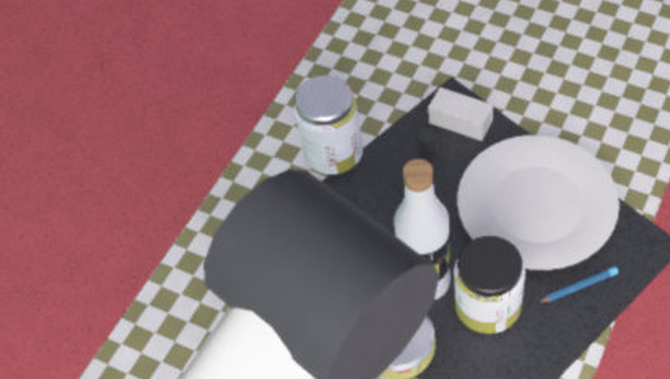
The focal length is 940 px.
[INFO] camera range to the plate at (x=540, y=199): 1185 millimeters
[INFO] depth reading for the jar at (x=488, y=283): 1015 millimeters
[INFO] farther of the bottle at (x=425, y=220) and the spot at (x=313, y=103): the spot at (x=313, y=103)
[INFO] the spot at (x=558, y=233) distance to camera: 1154 millimeters
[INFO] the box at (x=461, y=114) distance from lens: 1236 millimeters
